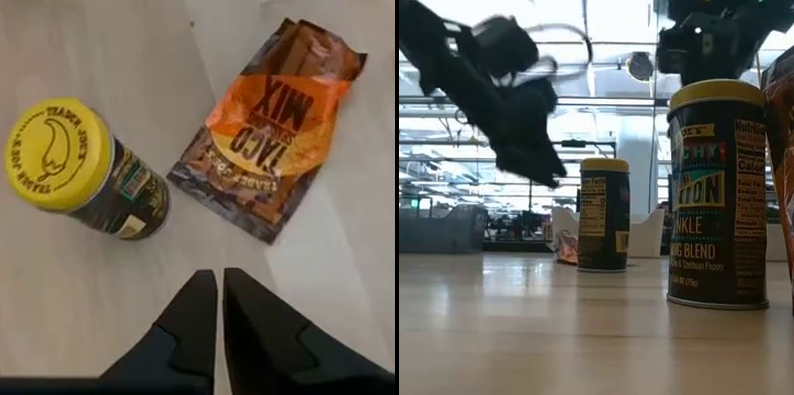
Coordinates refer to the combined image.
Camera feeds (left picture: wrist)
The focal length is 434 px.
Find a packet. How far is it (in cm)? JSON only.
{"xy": [272, 126], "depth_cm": 26.4}
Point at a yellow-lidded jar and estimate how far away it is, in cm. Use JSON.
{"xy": [78, 169], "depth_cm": 17.5}
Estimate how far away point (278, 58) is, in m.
0.253
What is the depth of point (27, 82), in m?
0.326
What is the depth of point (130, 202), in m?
0.231
